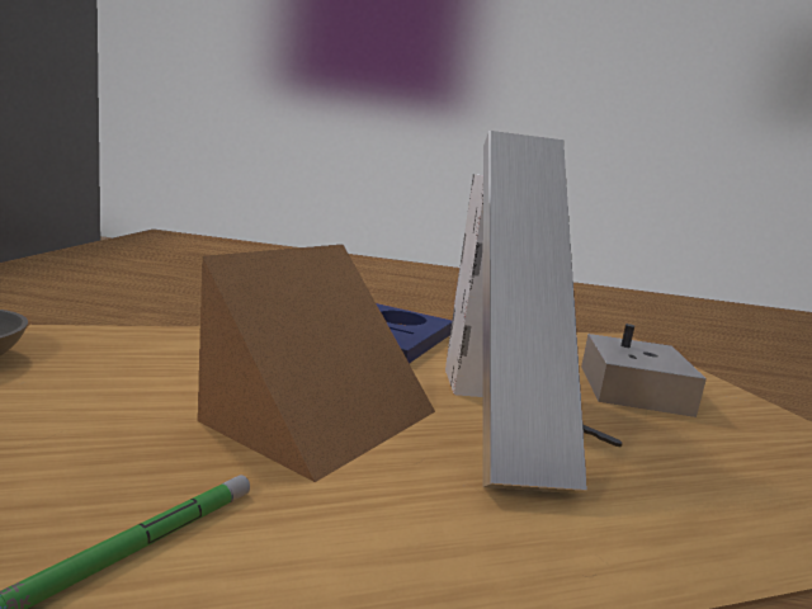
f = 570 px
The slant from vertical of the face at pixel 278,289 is 43 degrees.
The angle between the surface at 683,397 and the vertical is 0 degrees.
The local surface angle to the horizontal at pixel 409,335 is 1 degree.
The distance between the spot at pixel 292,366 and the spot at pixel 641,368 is 25.7 centimetres.
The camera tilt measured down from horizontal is 14 degrees.
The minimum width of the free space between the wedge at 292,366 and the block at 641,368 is 13.4 centimetres.
